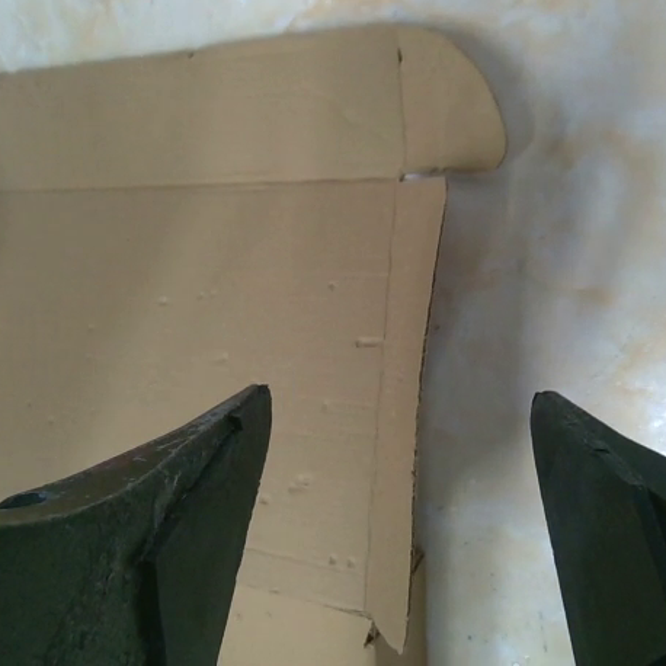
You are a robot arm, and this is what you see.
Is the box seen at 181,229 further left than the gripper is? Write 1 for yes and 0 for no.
1
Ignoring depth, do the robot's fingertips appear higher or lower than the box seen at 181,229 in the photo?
Lower.
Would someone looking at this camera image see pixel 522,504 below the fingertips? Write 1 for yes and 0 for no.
1.
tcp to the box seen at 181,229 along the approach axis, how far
14cm.
